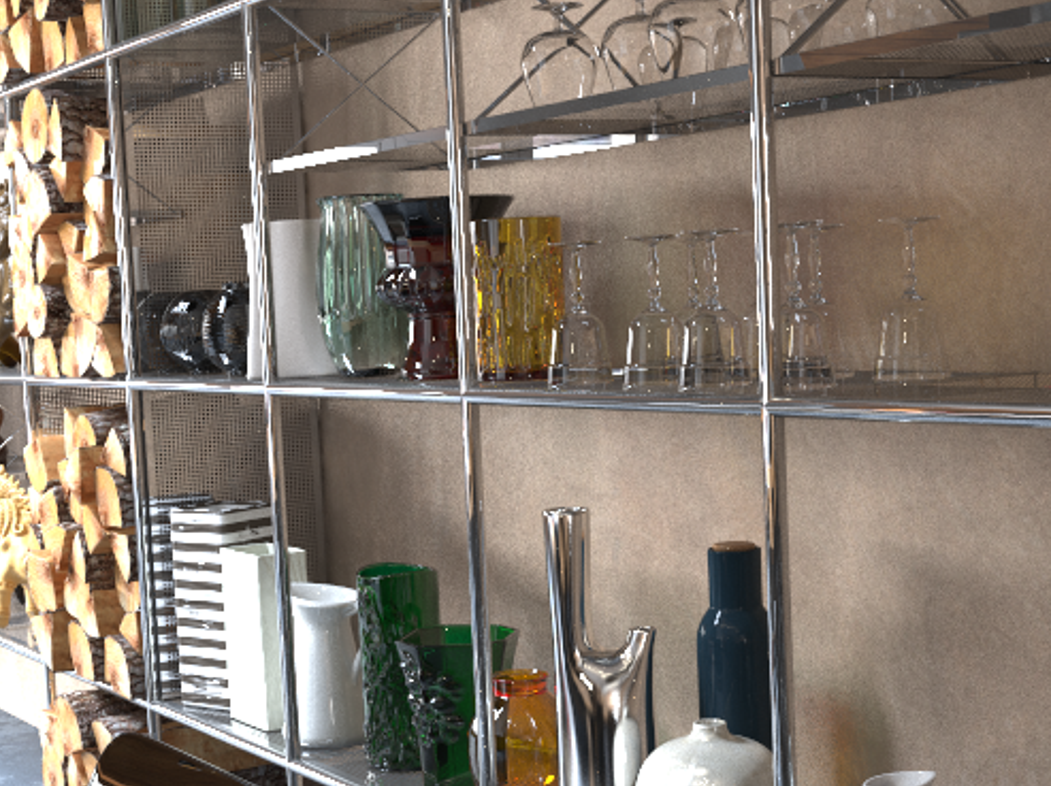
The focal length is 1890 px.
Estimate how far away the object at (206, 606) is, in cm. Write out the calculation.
Endpoints: (221, 502), (221, 709)
Real size ~ 36.3 cm
Size in pixels = 709 - 502 = 207 px
Depth = focal length * real size / size in pixels = 1890 * 36.3 / 207 = 331.4 cm
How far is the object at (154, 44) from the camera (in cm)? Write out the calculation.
Endpoints: (65, 46), (219, 46)
Real size ~ 28.4 cm
Size in pixels = 219 - 65 = 154 px
Depth = focal length * real size / size in pixels = 1890 * 28.4 / 154 = 348.5 cm
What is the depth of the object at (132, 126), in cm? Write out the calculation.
Endpoints: (47, 125), (210, 132)
Real size ~ 30.2 cm
Size in pixels = sqrt((210 - 47)**2 + (132 - 125)**2) = 163 px
Depth = focal length * real size / size in pixels = 1890 * 30.2 / 163 = 350.2 cm
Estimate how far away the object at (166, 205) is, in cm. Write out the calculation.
Endpoints: (87, 204), (249, 205)
Real size ~ 29.2 cm
Size in pixels = sqrt((249 - 87)**2 + (205 - 204)**2) = 162 px
Depth = focal length * real size / size in pixels = 1890 * 29.2 / 162 = 340.7 cm
